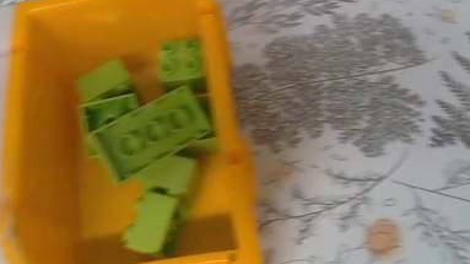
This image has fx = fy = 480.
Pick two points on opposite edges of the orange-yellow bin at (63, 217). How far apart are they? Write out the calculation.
Physical span ~ 12.0 cm
Opposite edges: (1, 169), (237, 128)
Apparent span = sqrt((237 - 1)**2 + (169 - 128)**2) = 240 px
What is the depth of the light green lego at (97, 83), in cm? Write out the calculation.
Physical span ~ 3.5 cm
Opposite edges: (77, 90), (128, 73)
Apparent span = sqrt((128 - 77)**2 + (90 - 73)**2) = 54 px
Depth = focal length * physical span / apparent span = 480 * 3.5 / 54 = 31.1 cm
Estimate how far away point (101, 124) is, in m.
0.280
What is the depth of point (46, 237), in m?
0.250
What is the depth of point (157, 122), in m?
0.272
